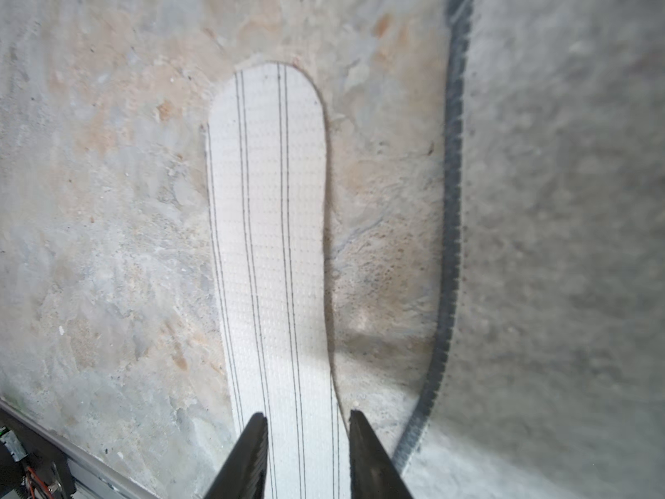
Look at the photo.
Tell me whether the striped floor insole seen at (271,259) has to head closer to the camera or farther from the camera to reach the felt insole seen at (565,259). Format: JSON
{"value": "closer"}
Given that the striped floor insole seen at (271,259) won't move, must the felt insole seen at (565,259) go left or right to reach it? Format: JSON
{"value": "left"}
